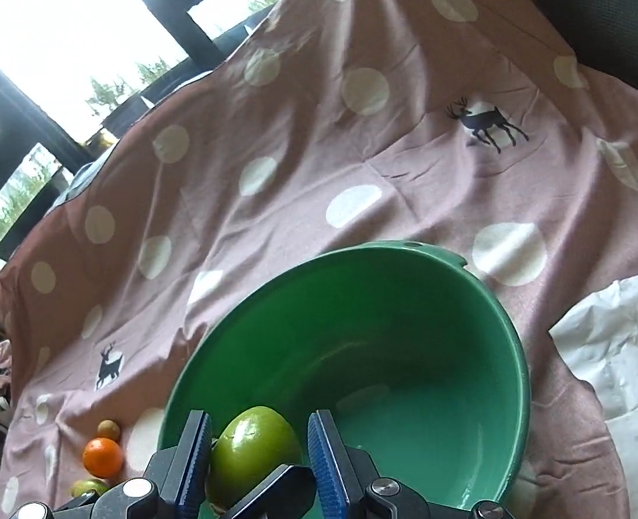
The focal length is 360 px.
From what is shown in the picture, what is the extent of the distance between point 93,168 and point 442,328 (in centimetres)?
70.2

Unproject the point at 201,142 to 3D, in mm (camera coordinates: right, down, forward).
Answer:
(-180, -195, 538)

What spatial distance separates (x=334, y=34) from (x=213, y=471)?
0.546 meters

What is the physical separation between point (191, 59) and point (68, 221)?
771 millimetres

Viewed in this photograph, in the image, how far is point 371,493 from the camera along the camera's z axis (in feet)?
0.228

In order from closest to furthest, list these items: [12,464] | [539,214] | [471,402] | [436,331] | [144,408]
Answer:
1. [471,402]
2. [436,331]
3. [539,214]
4. [144,408]
5. [12,464]

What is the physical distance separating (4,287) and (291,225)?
0.644 metres

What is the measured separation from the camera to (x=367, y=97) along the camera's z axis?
1.474 feet

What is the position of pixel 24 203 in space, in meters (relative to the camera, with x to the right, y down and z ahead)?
(-1.118, -0.283, 1.053)

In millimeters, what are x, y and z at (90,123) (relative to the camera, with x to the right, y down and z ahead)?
(-794, -548, 1067)

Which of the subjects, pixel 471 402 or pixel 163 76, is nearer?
pixel 471 402

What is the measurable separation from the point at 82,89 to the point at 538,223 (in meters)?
1.372

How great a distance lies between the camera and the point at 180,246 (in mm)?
498

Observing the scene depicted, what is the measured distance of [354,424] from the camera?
218mm

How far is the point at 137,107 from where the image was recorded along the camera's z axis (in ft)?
3.689

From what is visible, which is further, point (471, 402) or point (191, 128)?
point (191, 128)

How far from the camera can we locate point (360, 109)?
45.5 cm

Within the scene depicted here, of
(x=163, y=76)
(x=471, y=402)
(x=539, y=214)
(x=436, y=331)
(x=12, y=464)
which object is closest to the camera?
(x=471, y=402)

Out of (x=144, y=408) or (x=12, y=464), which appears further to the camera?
(x=12, y=464)

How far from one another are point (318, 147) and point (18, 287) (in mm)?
664

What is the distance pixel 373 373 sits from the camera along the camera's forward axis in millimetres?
237

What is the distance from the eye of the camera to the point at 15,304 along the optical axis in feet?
1.855

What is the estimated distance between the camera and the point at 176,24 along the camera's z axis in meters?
0.924
